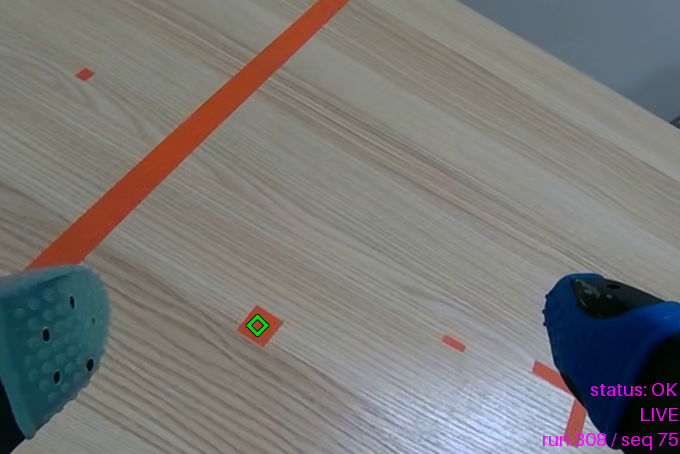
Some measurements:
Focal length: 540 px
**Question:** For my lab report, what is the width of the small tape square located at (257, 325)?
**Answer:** Maybe 1.9 cm.

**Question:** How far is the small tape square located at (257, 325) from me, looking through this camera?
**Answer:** The camera is 31.4 cm from the small tape square located at (257, 325).

